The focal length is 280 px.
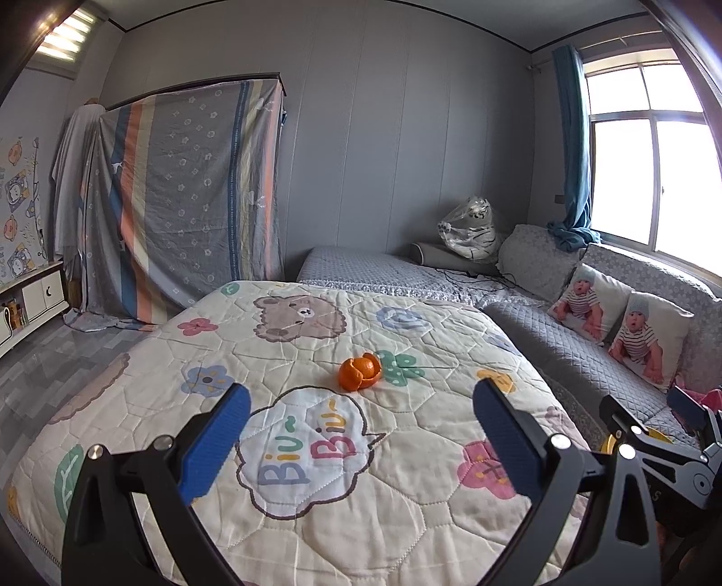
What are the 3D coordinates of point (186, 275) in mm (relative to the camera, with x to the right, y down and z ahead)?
(-1129, -203, 1525)

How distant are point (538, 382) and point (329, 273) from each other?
3.646 feet

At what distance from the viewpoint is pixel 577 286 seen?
1.153 meters

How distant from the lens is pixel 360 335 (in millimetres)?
526

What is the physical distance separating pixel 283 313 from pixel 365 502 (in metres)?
0.442

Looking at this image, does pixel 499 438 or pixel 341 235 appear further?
pixel 341 235

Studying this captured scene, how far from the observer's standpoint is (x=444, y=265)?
1955mm

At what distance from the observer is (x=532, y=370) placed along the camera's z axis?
0.434 m

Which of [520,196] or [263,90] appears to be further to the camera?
[520,196]

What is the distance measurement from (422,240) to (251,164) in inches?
57.24

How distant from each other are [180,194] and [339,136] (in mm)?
1233

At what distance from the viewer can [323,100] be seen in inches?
66.94

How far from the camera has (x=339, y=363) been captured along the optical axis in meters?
0.426

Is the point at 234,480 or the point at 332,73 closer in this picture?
the point at 234,480

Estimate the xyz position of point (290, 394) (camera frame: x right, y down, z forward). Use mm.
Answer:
(-92, 113, 340)

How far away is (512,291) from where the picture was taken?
1.579 meters

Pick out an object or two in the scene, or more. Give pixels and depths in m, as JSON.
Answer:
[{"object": "bed", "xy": [428, 518], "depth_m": 0.183}, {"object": "orange peel", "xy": [359, 371], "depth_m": 0.370}]

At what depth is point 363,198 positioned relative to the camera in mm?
2043
